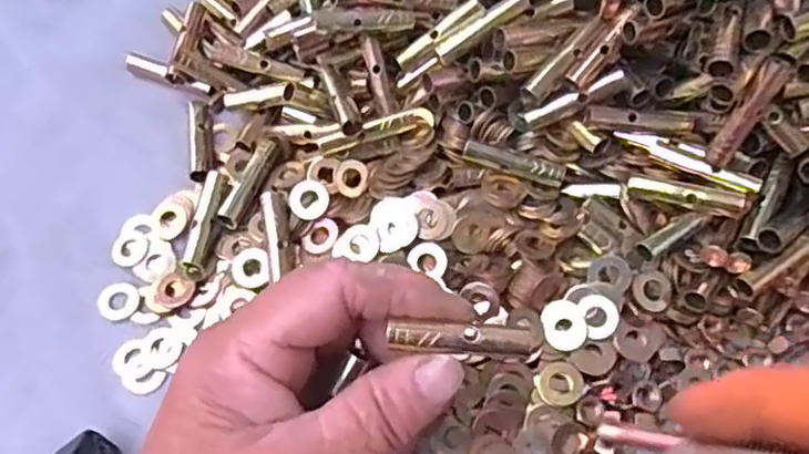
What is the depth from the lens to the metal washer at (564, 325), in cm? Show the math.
Edge pixels: (564, 299), (564, 352)
Real size across the line of sight ≈ 2.1 cm
Size in pixels = 352 − 299 = 53 px
Focal length ≈ 700 px
Depth = focal length × real size / size in pixels = 700 × 2.1 / 53 = 27.7 cm
